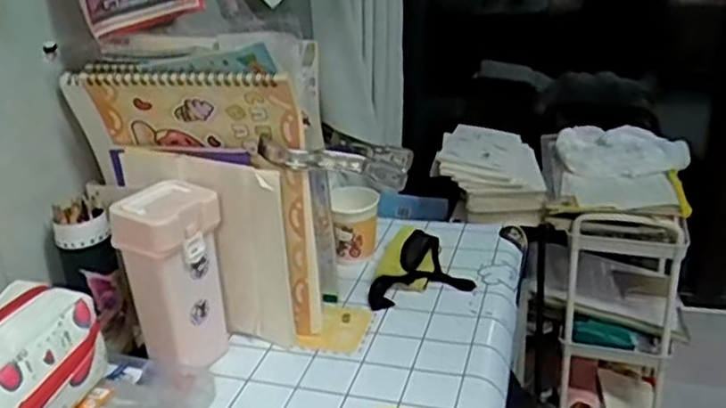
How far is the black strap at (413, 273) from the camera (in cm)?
80.9
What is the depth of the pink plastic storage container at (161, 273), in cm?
65.6
